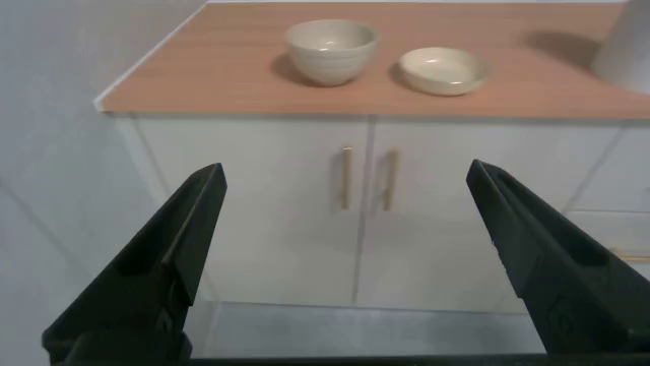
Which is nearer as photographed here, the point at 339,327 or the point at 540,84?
the point at 540,84

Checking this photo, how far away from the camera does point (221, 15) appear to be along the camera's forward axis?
72.2 centimetres

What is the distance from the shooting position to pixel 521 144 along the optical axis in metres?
0.498

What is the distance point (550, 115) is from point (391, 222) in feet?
0.989

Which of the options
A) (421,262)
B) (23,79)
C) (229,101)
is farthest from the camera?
(421,262)

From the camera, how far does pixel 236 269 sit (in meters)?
0.743

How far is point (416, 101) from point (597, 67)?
13.71 inches

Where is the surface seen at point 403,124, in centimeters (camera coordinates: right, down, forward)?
(11.3, -9.1, 47.8)

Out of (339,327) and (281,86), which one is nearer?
(281,86)

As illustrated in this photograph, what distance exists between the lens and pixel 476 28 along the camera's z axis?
69.3cm

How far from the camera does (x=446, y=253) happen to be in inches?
26.91

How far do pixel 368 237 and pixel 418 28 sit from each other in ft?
1.455

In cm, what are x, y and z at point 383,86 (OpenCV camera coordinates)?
(8.5, -14.7, 48.4)

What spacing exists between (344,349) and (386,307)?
6.52 inches

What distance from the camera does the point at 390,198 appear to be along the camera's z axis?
0.576m

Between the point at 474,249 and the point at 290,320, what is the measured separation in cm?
52.6

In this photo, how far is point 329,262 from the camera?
2.349 ft

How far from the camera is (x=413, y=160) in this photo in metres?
0.521

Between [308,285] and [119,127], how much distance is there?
1.679 feet

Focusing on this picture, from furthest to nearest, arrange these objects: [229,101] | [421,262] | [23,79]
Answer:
[421,262]
[229,101]
[23,79]

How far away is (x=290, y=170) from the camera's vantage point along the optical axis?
540 millimetres

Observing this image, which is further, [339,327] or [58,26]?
[339,327]

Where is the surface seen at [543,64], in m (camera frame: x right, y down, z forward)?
(0.376, -0.211, 0.564)
